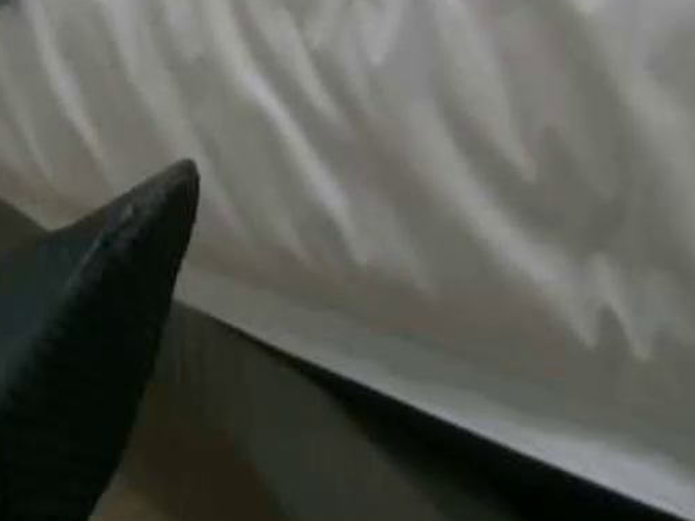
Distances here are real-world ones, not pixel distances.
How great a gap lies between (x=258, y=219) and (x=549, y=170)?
8.14 inches

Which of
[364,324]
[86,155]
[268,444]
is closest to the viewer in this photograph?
[364,324]

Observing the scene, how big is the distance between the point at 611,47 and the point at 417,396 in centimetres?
19.6

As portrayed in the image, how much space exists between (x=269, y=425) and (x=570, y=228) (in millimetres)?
410

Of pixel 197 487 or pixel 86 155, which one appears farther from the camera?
pixel 197 487

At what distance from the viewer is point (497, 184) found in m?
0.356

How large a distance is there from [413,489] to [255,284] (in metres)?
0.173

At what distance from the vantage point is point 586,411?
35.0cm

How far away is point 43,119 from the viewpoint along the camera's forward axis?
1.967 feet

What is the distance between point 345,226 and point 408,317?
58mm

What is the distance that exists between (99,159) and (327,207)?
22.5 cm

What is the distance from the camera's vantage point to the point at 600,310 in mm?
334

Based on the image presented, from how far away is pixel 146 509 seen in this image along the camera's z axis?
2.549 ft

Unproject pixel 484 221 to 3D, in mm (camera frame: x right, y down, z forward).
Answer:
(76, -16, 363)

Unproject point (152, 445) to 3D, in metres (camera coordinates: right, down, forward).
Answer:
(-0.225, 0.161, 0.848)

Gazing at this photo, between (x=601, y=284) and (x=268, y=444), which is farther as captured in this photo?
(x=268, y=444)

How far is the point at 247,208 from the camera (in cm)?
46.9

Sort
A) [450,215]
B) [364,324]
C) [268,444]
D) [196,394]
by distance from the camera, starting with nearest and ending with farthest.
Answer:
[450,215], [364,324], [268,444], [196,394]

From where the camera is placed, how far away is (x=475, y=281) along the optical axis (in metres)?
0.374

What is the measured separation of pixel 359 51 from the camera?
398 mm

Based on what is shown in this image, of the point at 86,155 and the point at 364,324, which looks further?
the point at 86,155

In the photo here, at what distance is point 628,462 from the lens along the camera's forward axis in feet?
1.103

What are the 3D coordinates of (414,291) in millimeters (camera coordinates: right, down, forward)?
(41, 13, 401)
